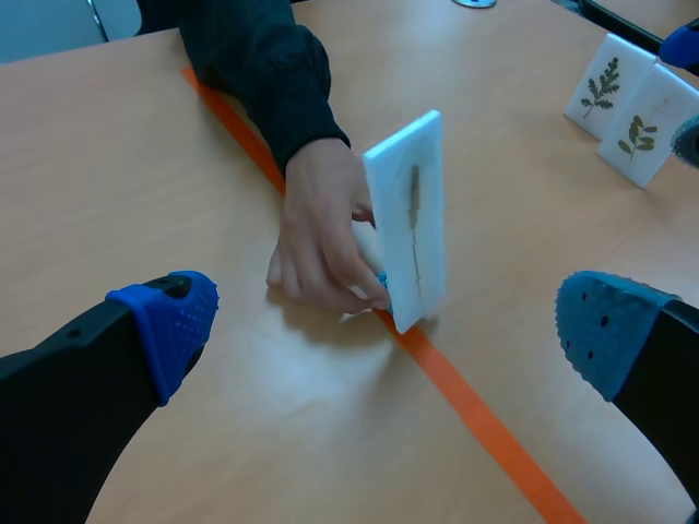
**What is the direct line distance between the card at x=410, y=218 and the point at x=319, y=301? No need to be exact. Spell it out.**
nine centimetres

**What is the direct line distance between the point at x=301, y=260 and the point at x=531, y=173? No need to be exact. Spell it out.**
twenty-five centimetres

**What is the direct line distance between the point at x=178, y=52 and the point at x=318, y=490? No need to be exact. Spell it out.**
forty-seven centimetres

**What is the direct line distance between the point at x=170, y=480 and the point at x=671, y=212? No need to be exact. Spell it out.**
forty-six centimetres

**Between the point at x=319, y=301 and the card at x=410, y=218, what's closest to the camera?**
the card at x=410, y=218

